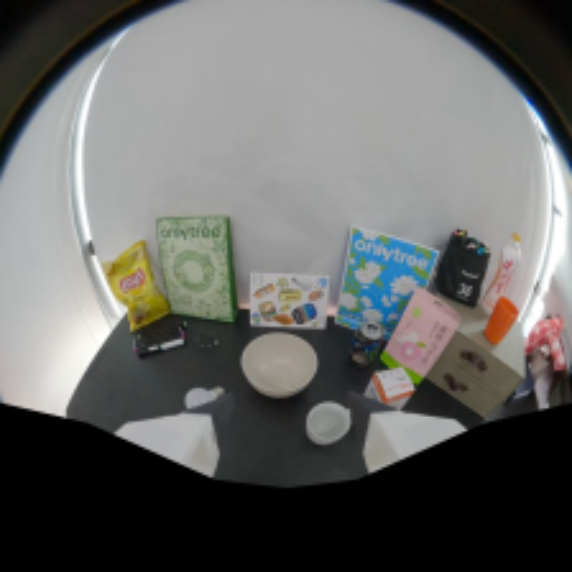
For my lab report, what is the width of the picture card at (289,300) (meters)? approx. 0.140 m
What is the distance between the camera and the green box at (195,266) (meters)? approx. 0.535 m
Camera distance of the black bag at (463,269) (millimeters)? approx. 399 mm
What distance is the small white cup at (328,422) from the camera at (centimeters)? approx. 35.0 cm
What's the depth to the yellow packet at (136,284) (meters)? approx. 0.515 m
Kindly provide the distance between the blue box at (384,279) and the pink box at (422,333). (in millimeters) approx. 155 mm
